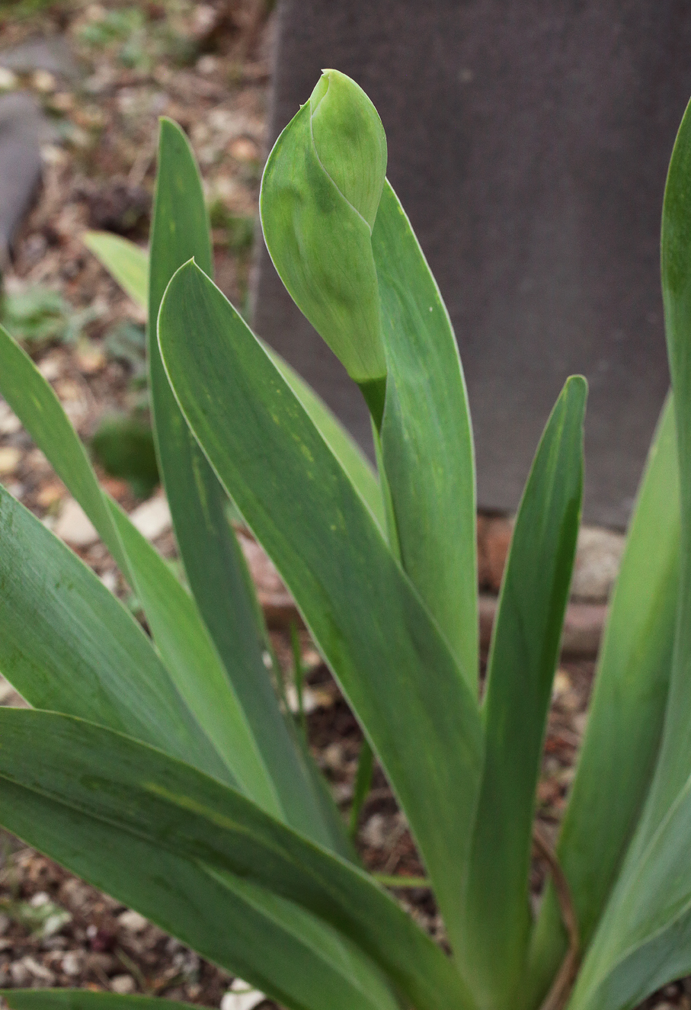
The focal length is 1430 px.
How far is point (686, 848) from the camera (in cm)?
36.2
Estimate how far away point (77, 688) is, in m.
0.383
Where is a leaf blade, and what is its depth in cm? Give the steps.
Pixel: (331, 566)
Opposite edges: (180, 274), (452, 930)
Size in the image = sqrt((452 - 180)**2 + (930 - 274)**2) = 710 px
Actual size ~ 19.8 cm
Depth = focal length * actual size / size in the image = 1430 * 19.8 / 710 = 39.9 cm
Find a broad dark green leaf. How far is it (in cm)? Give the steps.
Pixel: (209, 508)
Opposite edges: (164, 120), (295, 826)
Size in the image = sqrt((295 - 164)**2 + (826 - 120)**2) = 718 px
Actual size ~ 21.7 cm
Depth = focal length * actual size / size in the image = 1430 * 21.7 / 718 = 43.2 cm
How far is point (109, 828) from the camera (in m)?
0.390
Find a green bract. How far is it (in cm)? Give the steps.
Pixel: (330, 218)
Opposite edges: (321, 79), (357, 382)
Size in the image = sqrt((357 - 321)**2 + (382 - 79)**2) = 305 px
Actual size ~ 6.9 cm
Depth = focal length * actual size / size in the image = 1430 * 6.9 / 305 = 32.4 cm
